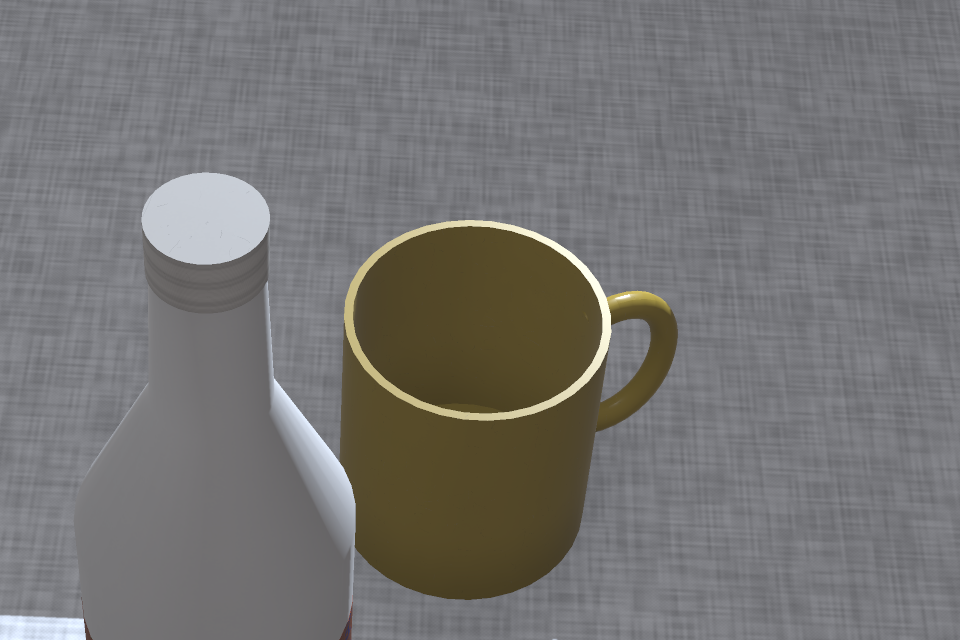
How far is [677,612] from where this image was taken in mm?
858

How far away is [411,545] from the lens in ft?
2.747

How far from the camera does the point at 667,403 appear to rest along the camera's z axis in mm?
923

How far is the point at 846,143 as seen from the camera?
1026 millimetres

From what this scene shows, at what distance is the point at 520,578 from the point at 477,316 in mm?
97

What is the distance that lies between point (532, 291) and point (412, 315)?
0.149 ft

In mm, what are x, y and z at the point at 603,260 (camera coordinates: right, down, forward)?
(50, -24, 971)

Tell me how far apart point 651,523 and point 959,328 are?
166mm

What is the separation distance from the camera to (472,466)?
0.797 m

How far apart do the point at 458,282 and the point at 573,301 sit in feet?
0.149

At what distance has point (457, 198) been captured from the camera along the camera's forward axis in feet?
3.246

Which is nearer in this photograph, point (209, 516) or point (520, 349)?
point (209, 516)

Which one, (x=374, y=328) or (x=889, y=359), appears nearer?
(x=374, y=328)

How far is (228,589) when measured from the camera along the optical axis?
2.014 feet

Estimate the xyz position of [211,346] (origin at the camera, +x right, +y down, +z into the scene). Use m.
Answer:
(-0.064, 0.006, 0.570)

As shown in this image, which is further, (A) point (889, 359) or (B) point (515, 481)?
(A) point (889, 359)

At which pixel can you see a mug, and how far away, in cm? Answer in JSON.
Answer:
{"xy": [486, 355], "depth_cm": 88.8}

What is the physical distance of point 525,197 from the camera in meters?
0.992
